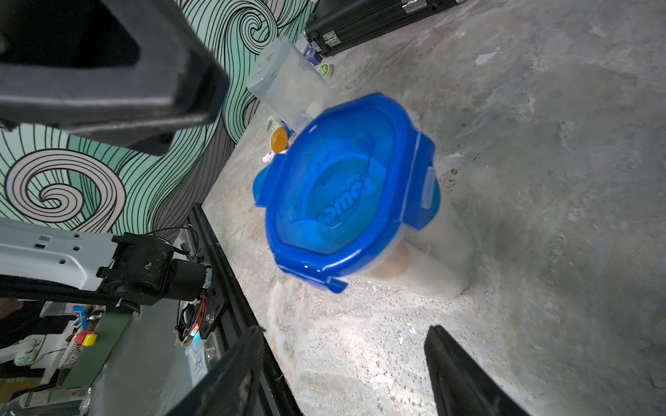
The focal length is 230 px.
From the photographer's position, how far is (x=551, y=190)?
7.18 inches

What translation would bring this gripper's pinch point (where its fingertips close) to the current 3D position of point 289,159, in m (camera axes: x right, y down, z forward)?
(-0.029, -0.075, 0.038)

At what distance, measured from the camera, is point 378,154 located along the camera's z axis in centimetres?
10.1

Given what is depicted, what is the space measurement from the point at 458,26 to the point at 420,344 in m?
0.357

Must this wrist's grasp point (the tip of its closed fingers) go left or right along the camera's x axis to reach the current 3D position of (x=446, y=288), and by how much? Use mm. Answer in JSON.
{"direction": "right", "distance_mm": 79}

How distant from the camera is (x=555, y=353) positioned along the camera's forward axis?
0.488ft

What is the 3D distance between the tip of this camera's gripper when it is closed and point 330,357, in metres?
0.174

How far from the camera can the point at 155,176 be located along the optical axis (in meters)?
0.605

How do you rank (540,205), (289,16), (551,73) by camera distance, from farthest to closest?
(289,16)
(551,73)
(540,205)

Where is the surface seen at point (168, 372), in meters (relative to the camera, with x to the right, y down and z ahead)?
(-0.304, 0.277, 0.414)

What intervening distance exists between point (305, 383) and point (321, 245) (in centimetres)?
21.6

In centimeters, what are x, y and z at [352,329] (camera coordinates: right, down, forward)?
(1.4, 11.7, 23.7)

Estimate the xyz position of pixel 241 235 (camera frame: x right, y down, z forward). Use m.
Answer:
(-0.184, 0.053, 0.441)

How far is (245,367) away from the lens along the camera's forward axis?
7.7 cm

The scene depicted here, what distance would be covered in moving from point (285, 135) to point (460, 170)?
281mm

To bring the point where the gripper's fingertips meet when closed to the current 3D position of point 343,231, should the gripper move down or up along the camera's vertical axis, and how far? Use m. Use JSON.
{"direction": "up", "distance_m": 0.041}

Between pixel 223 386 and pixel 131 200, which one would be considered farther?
pixel 131 200

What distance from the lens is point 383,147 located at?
3.96 inches

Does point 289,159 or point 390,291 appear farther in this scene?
point 390,291

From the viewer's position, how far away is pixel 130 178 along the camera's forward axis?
574 millimetres

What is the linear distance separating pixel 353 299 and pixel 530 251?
0.159 m

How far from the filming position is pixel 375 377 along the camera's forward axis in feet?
0.679

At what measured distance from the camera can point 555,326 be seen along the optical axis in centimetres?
15.3

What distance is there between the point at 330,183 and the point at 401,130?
4.0 centimetres

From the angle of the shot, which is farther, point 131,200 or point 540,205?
point 131,200

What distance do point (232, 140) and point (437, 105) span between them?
0.596 meters

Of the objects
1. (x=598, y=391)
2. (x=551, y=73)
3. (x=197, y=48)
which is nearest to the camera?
(x=197, y=48)
